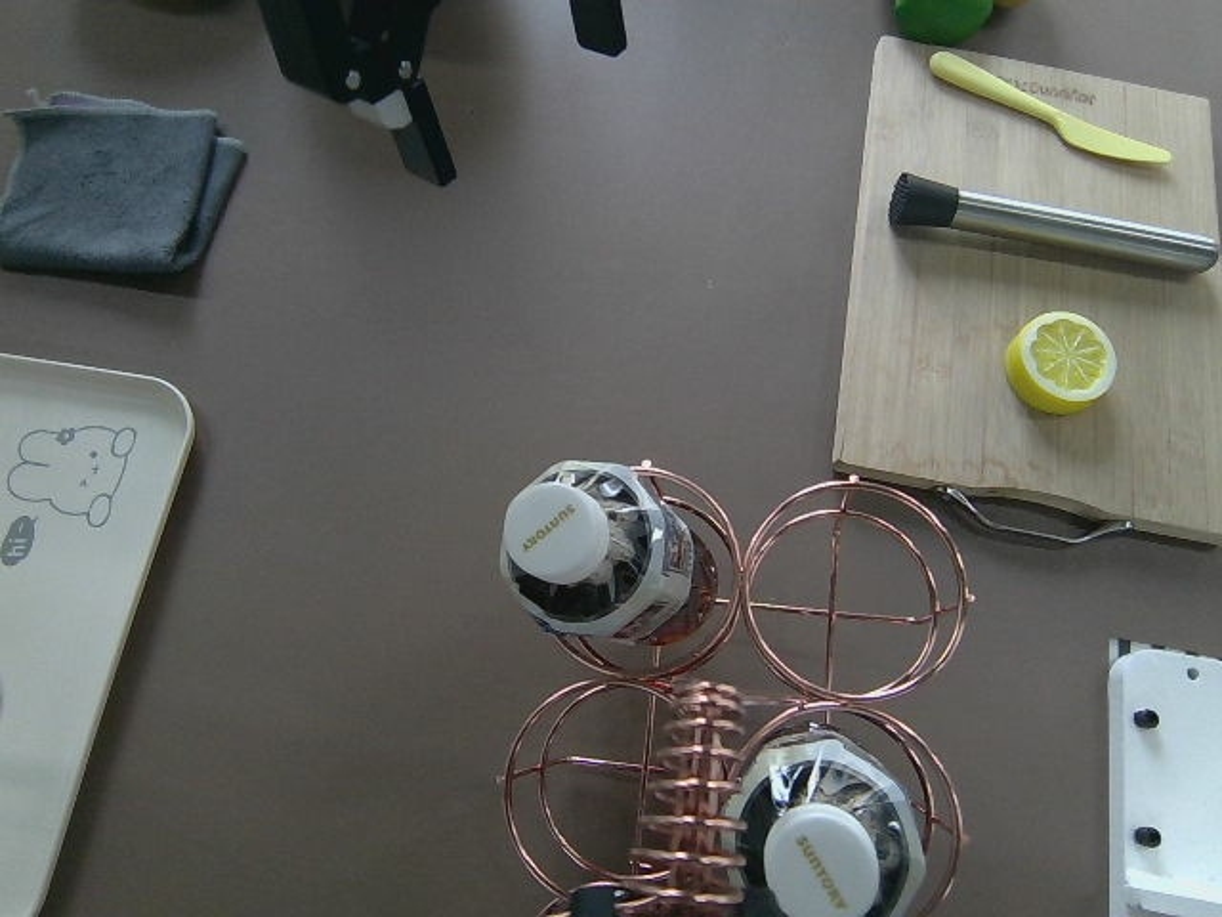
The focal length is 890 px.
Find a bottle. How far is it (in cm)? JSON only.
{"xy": [600, 558], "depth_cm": 31.0}
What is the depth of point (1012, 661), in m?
0.50
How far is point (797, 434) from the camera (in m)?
0.54
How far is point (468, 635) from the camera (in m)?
0.48
